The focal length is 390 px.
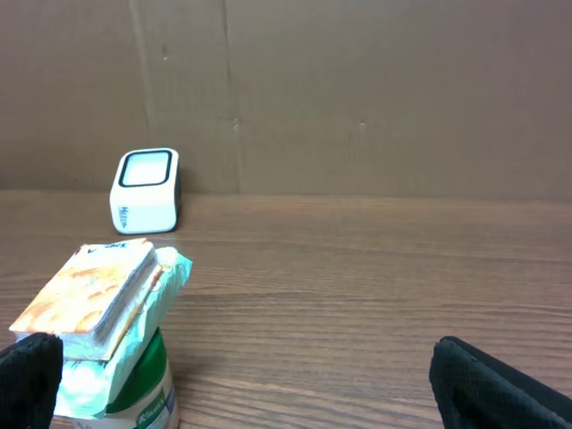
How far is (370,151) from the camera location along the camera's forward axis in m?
0.596

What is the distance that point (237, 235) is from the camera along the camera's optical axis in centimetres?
51.9

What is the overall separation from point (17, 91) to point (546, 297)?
81.3cm

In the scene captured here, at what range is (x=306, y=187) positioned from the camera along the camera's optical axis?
0.636m

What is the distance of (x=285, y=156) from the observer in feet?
2.025

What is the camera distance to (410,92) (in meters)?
0.552

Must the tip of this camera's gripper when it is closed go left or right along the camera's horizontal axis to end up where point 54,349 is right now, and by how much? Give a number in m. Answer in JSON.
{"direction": "left", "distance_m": 0.046}

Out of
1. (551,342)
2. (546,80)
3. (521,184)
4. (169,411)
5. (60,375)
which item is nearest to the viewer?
(60,375)

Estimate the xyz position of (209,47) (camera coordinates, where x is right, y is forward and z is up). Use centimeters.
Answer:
(-11.3, 55.6, 24.6)

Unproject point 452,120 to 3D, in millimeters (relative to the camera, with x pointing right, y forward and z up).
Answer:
(230, 562, 131)

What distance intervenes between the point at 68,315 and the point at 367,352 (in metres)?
0.242

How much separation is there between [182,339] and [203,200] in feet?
1.027

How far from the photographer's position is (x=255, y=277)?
433 mm

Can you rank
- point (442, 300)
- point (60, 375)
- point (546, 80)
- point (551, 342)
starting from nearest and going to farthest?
point (60, 375)
point (551, 342)
point (442, 300)
point (546, 80)

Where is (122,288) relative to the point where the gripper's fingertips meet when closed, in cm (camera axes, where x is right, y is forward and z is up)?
(-8.0, 10.9, -0.6)

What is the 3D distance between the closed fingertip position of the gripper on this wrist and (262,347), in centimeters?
25.8

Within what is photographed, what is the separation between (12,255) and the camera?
484mm

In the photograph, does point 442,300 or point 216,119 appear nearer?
point 442,300

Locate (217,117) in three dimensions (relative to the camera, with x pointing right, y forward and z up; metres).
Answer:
(-0.109, 0.602, 0.153)

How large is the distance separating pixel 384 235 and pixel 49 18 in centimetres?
59.9

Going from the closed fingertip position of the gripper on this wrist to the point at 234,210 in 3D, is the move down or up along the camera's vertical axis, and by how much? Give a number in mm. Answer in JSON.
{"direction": "up", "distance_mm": 41}

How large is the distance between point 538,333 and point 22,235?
2.085 ft

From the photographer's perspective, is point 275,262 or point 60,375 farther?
point 275,262

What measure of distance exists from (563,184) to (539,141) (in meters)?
0.077

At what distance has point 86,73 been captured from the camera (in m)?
0.597

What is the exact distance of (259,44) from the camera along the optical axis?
0.546 metres

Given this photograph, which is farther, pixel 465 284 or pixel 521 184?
pixel 521 184
